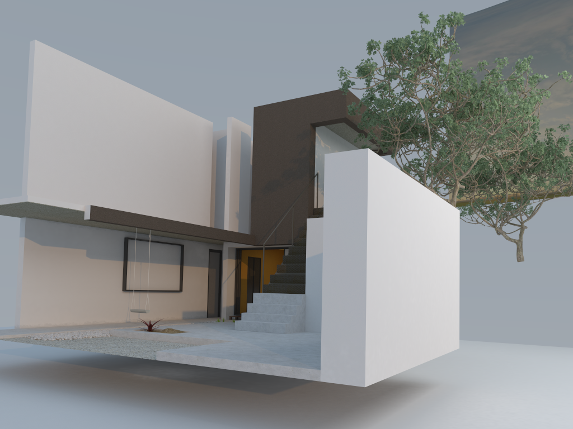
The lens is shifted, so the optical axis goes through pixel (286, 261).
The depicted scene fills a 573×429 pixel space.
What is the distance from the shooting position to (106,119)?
37.5 feet

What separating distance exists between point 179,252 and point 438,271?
8.04m

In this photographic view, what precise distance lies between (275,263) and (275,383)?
26.4ft

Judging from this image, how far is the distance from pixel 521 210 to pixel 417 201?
11396mm

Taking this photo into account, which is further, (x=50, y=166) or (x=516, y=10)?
(x=516, y=10)

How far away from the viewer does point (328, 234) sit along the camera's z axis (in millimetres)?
5099

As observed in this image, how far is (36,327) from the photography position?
9.92 m

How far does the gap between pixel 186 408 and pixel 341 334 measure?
8.60 feet

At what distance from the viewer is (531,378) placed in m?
9.32

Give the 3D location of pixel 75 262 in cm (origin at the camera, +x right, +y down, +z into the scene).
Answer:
(-457, 2, 1069)

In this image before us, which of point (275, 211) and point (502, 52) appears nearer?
point (275, 211)

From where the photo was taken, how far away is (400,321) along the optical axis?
18.8ft

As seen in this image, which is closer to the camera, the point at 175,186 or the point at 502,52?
the point at 175,186

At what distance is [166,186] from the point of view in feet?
42.8

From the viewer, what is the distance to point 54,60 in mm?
10323

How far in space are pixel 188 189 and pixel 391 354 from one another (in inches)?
381

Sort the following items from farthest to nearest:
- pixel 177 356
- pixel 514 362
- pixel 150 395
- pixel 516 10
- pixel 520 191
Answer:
pixel 516 10 → pixel 520 191 → pixel 514 362 → pixel 150 395 → pixel 177 356

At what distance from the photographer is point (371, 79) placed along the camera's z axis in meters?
8.62

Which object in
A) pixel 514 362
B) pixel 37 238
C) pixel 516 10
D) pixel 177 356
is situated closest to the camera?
pixel 177 356

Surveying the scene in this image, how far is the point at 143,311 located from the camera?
1019cm

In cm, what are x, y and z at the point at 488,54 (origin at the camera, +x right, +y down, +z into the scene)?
(898, -919, 2193)

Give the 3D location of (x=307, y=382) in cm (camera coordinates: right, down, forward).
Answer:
(36, 207, 841)

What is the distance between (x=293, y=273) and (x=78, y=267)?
4681 millimetres
